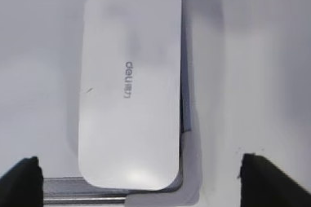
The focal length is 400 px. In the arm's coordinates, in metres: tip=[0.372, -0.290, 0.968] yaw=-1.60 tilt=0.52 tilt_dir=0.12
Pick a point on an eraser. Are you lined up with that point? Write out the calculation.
Eraser: pixel (129, 84)
Where the gripper would land: (152, 157)
Offset right in the image ≈ -0.013 m
Offset up in the image ≈ 0.043 m
Image right, in the arm's axes = (cos(yaw), sin(yaw)) = (cos(-1.60), sin(-1.60)) = (-0.029, -1.000)
Image up, in the arm's axes = (-sin(yaw), cos(yaw)) = (1.000, -0.029)
Move = offset right × image right + offset up × image up = -0.013 × (-0.029, -1.000) + 0.043 × (1.000, -0.029) = (0.043, 0.012) m
Goal = tip + move = (0.372, -0.290) + (0.043, 0.012) = (0.415, -0.278) m
Distance to move = √(0.043² + 0.012²) = 0.045 m
Lined up (within 0.02 m)? 0.045 ≥ 0.02, so no
